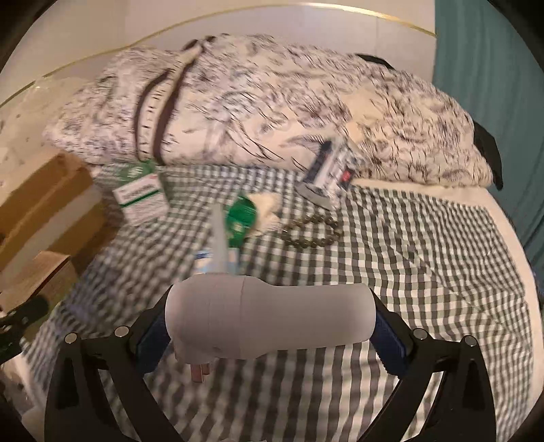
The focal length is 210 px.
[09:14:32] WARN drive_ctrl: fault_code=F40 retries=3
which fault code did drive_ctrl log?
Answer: F40
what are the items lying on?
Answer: They're on a black-and-white checked fabric covering a sofa seat.
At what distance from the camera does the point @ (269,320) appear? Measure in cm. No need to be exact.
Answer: Around 8 centimetres.
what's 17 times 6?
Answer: 102
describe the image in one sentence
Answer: A gripper with pale, rounded finger pads is in front of a patterned sofa seat with a few small items scattered on it, including a green-and-white box and a beaded bracelet.
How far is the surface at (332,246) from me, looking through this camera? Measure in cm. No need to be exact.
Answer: Around 27 centimetres.
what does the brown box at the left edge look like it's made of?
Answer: cardboard
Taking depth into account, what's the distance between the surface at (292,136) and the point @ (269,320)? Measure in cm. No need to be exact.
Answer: Around 35 centimetres.
